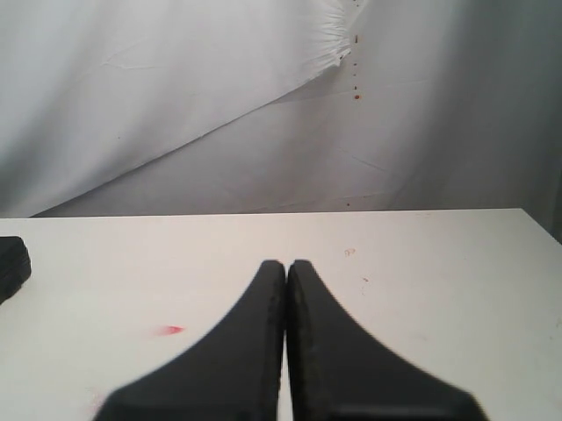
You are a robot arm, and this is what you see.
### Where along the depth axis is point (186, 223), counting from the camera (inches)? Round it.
28 in

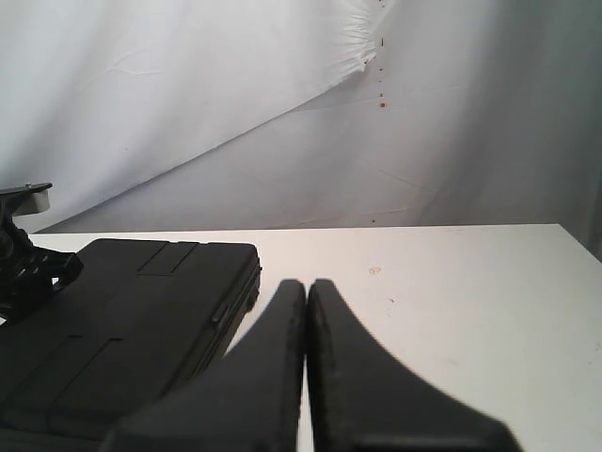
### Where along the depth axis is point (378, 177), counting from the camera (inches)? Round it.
38 in

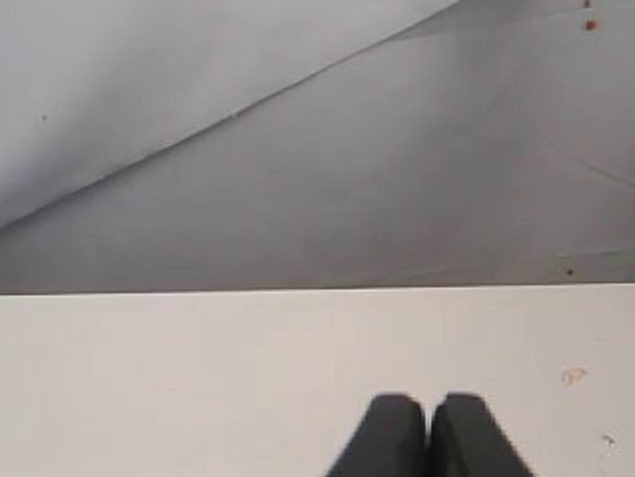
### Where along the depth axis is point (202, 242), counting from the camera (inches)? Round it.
40 in

